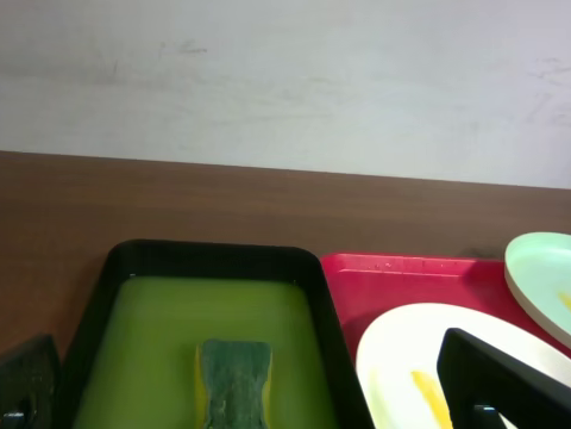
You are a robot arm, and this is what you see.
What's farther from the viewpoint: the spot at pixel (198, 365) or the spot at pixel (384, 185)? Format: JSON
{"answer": "spot at pixel (384, 185)"}

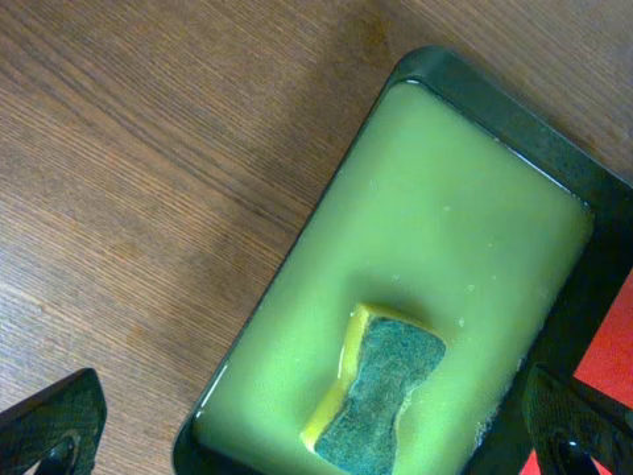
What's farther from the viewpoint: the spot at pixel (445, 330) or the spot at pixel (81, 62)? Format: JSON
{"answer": "spot at pixel (445, 330)"}

